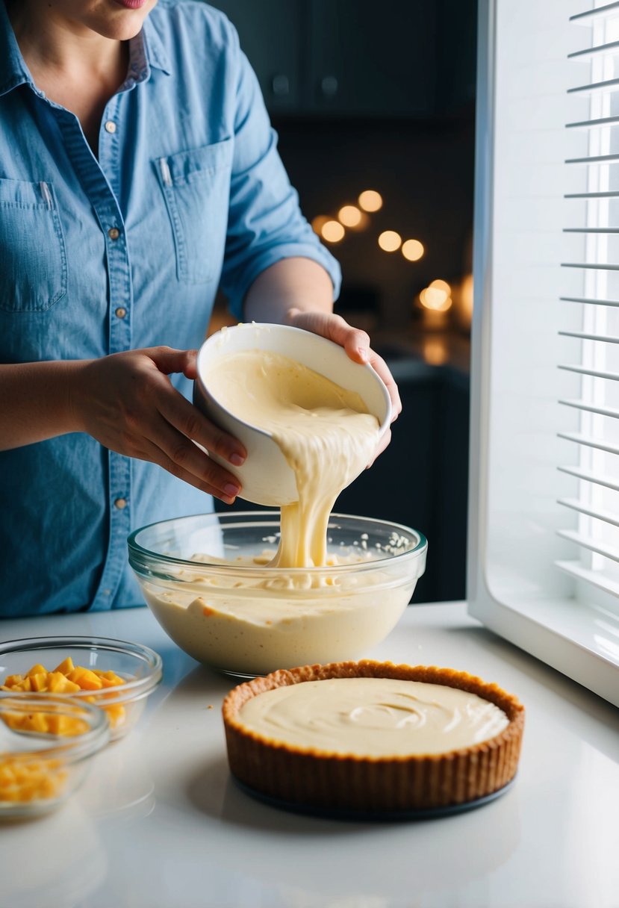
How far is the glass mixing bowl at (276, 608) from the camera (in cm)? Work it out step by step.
Edges: (129, 563), (425, 563)
Actual size ~ 30.1 cm
Size in the image = 425 - 129 = 296 px
Focal length ~ 980 px
Distance from the camera = focal length * actual size / size in the image = 980 * 30.1 / 296 = 99.7 cm
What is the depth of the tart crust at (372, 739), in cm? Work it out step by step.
Edges: (225, 739), (522, 739)
Actual size ~ 22.7 cm
Size in the image = 522 - 225 = 297 px
Distance from the camera = focal length * actual size / size in the image = 980 * 22.7 / 297 = 74.9 cm
